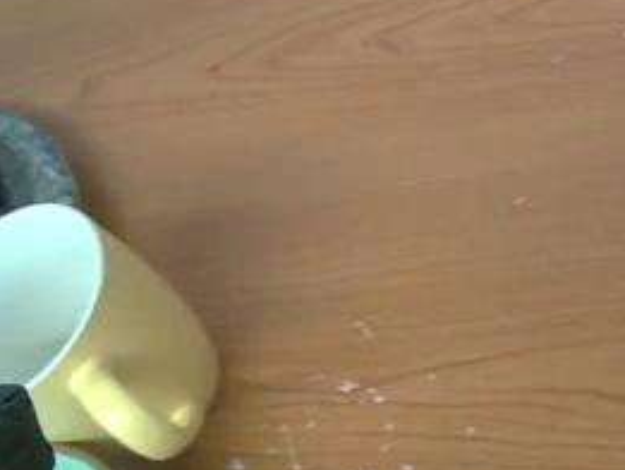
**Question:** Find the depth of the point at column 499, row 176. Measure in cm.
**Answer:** Approx. 42.3 cm

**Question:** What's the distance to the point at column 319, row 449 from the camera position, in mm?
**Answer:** Approx. 405 mm

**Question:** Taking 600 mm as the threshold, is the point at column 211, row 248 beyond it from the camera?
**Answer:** No

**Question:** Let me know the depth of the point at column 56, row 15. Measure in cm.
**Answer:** Approx. 62.6 cm

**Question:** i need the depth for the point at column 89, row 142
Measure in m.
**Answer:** Approx. 0.554 m

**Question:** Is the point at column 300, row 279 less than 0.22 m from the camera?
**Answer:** No

